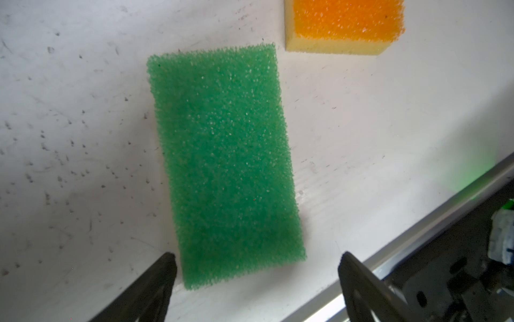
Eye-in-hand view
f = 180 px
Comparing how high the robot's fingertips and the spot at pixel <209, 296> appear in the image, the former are higher.
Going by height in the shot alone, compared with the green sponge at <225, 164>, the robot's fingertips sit lower.
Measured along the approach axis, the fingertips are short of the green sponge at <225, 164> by 2.0 centimeters.
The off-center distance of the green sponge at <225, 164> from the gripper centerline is 1.6 centimeters left.
